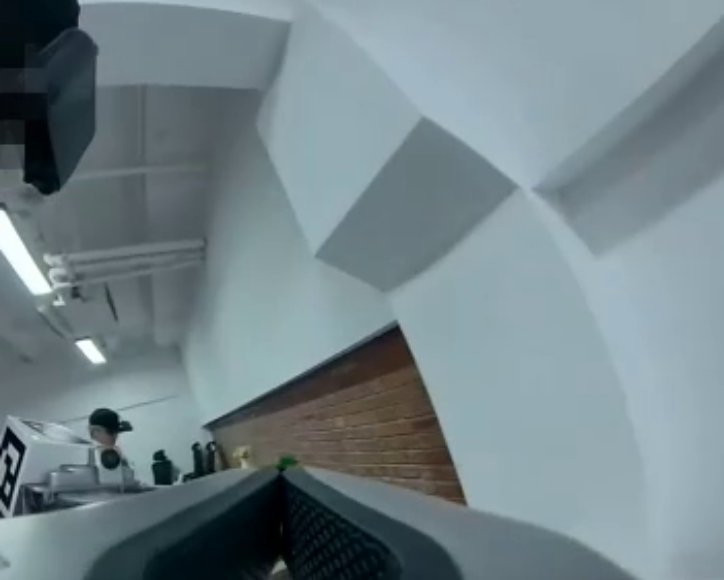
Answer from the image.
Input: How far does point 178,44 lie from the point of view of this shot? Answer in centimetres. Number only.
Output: 64.1
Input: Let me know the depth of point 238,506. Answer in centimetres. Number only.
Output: 7.0
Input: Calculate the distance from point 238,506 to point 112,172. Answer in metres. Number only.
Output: 3.035
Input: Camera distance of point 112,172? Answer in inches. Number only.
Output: 80.3
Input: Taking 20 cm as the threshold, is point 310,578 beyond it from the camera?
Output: no
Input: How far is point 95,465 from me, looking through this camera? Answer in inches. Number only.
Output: 6.3
